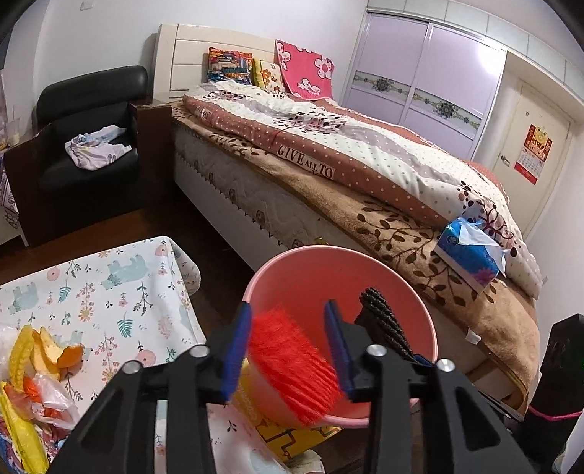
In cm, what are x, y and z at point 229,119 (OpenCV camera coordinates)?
(-22.5, -42.7, 75.8)

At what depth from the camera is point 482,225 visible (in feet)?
1.295

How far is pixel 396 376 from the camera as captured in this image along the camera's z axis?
0.061 meters

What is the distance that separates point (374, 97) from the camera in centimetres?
239.1

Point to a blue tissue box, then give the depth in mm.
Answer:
(467, 256), 338 mm

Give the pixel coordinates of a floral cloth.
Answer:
(100, 287)

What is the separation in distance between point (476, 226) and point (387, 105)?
2563 millimetres

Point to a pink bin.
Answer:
[310,253]

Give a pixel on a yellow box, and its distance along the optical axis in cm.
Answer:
[287,433], 28.8 cm

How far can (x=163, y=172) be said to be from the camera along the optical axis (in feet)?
3.485

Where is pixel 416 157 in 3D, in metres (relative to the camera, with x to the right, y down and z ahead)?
(0.330, -0.214, 0.539)

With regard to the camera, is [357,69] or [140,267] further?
[357,69]

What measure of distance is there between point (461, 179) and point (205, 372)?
2.349 ft

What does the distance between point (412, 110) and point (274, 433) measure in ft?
9.434

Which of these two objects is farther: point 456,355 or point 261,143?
point 261,143

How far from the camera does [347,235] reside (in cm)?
47.6

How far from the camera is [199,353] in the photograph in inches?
2.85

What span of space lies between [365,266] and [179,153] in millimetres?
1064

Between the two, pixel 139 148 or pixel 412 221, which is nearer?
pixel 412 221

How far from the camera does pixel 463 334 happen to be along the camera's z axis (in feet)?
1.068

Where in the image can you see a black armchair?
[95,98]

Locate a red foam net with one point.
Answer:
[291, 363]

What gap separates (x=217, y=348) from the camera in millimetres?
79
